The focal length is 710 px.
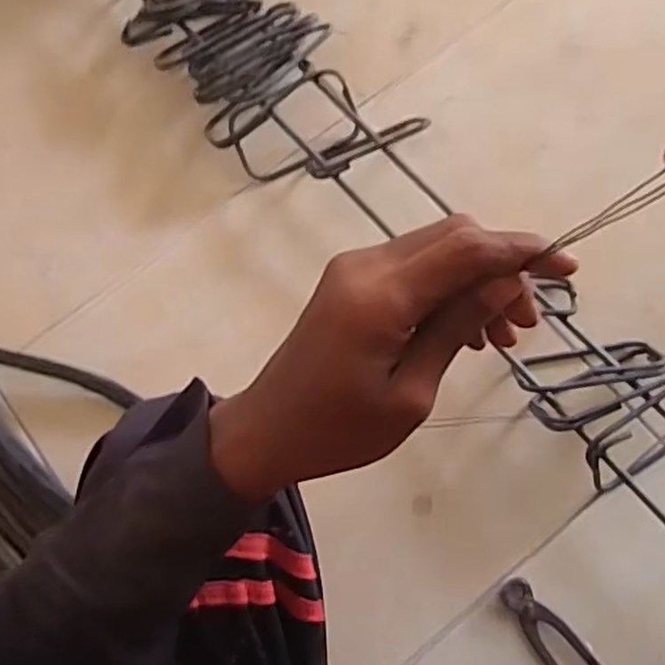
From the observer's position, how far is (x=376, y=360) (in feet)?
0.785

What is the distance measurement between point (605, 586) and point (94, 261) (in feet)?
2.132

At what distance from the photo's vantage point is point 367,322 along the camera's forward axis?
0.235 metres

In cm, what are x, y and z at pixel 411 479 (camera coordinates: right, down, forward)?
(8.0, 14.8, 70.7)

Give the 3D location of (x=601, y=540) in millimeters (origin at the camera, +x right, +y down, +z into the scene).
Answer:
(265, 204, 675)

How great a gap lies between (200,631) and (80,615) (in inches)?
2.85

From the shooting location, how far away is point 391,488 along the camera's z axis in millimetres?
711

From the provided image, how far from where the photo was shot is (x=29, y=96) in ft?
2.951

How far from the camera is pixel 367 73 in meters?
0.835

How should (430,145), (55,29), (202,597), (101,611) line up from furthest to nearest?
(55,29)
(430,145)
(202,597)
(101,611)

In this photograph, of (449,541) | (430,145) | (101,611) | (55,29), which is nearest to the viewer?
(101,611)

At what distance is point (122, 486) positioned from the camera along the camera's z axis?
0.967 feet

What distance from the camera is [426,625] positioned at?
2.160ft

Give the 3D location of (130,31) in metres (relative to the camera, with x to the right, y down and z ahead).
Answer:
(-0.240, -0.359, 0.865)

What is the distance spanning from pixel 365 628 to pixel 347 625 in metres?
0.018

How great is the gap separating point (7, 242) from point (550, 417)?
0.629m

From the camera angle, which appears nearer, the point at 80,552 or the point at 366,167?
the point at 80,552

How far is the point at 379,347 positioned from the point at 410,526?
0.497 metres

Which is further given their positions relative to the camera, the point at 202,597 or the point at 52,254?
the point at 52,254

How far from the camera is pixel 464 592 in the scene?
65.7cm

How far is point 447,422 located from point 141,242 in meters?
0.409

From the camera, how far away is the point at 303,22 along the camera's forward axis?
825 millimetres
